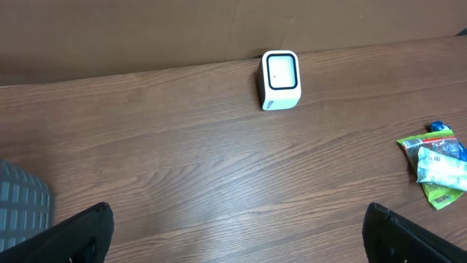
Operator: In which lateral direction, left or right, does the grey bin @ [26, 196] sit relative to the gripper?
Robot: left
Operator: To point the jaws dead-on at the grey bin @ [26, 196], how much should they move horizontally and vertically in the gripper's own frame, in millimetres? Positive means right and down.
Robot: [-320, 175]
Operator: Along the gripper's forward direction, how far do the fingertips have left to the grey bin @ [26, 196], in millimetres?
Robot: 207
